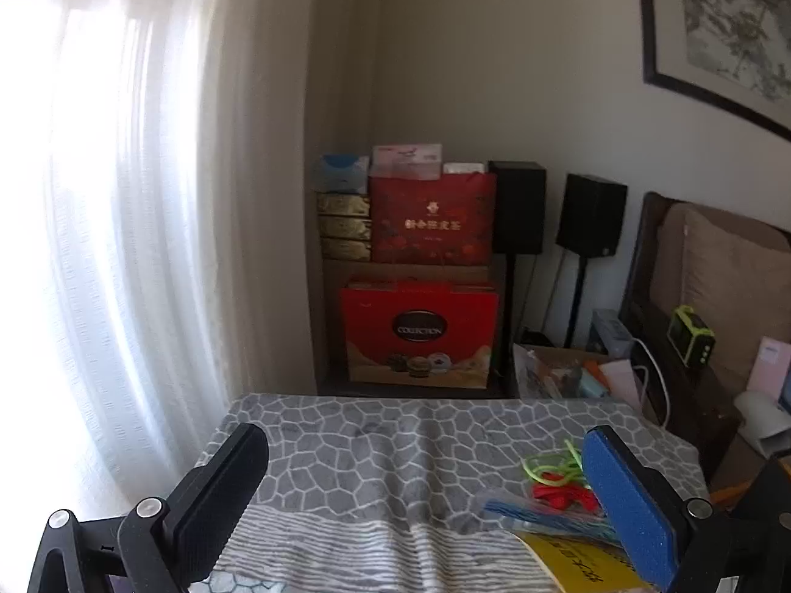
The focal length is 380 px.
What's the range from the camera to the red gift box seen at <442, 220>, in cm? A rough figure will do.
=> 80 cm
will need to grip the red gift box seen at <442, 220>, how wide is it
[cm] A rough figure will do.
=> 18 cm
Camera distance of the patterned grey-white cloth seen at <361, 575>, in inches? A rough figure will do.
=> 11 in
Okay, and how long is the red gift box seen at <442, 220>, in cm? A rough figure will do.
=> 27 cm
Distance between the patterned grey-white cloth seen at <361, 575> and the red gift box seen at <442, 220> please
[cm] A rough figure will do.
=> 70 cm
